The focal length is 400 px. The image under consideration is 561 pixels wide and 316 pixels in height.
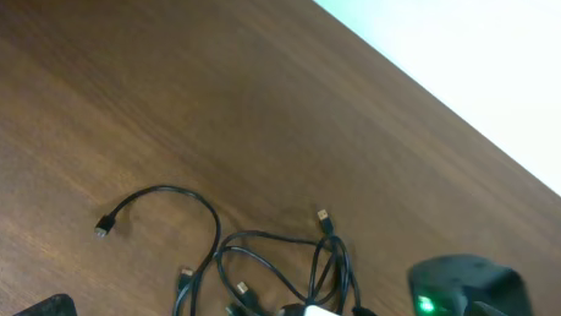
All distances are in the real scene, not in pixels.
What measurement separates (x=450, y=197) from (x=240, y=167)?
0.371 metres

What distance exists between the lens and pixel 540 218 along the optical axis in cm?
73.8

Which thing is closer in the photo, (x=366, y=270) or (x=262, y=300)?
(x=262, y=300)

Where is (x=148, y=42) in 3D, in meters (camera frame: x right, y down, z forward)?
(-0.192, -0.167, 0.584)

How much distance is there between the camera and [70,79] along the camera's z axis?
51.8cm

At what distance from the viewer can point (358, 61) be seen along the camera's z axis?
2.385 ft

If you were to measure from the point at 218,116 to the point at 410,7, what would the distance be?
14.64 inches

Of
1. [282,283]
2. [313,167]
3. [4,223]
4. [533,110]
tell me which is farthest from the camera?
[533,110]

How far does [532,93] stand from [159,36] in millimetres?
612

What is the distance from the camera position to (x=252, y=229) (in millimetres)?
524

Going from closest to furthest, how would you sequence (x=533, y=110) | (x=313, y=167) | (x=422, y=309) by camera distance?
(x=422, y=309)
(x=313, y=167)
(x=533, y=110)

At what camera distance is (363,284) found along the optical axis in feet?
1.805

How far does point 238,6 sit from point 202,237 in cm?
39.5

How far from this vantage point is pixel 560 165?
0.743 m

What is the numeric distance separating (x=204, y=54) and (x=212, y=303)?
14.25 inches

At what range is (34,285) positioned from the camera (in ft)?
1.345

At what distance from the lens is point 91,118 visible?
0.507 m

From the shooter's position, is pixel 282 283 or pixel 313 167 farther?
pixel 313 167

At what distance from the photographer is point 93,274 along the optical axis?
1.425 feet

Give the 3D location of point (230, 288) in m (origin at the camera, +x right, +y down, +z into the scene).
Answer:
(-0.062, 0.160, 0.480)

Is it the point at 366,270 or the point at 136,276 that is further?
the point at 366,270

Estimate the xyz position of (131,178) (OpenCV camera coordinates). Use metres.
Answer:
(-0.187, 0.026, 0.494)

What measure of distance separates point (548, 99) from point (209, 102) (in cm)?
55.7
